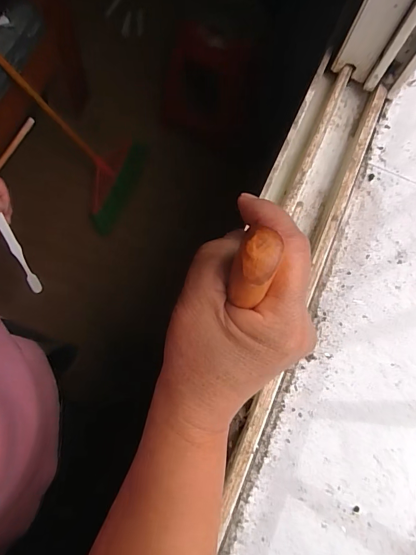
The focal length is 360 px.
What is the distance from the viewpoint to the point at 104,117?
4.684 ft

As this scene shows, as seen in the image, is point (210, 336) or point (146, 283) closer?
point (210, 336)

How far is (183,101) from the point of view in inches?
54.29

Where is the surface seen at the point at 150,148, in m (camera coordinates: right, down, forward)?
(-0.242, -0.518, 1.474)

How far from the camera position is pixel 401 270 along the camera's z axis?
36.8 centimetres

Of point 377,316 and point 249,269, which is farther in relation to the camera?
point 377,316

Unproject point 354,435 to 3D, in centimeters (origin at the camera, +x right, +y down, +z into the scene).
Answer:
(12.0, 13.2, 30.9)

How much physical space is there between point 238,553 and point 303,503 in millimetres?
62

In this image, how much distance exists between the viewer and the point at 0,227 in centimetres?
45.5

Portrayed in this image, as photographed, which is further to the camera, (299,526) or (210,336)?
(299,526)

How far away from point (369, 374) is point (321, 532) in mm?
132

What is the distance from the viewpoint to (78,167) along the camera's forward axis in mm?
1383

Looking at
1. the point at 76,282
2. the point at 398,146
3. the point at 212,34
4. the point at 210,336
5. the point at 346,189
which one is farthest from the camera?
the point at 76,282

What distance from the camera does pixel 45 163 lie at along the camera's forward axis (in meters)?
1.384

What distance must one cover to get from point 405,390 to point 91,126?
1.455 metres

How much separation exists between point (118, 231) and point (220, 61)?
2.349 ft

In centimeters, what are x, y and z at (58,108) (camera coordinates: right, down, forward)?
(-52.2, -58.2, 124.3)

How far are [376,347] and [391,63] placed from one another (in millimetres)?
301

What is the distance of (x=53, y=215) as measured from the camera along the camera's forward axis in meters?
1.474

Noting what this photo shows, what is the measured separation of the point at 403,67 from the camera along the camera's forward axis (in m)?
0.410

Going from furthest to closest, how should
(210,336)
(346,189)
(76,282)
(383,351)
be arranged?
(76,282) > (346,189) > (383,351) > (210,336)

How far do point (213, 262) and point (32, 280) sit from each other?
0.419 m

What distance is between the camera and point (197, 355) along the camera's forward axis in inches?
6.58
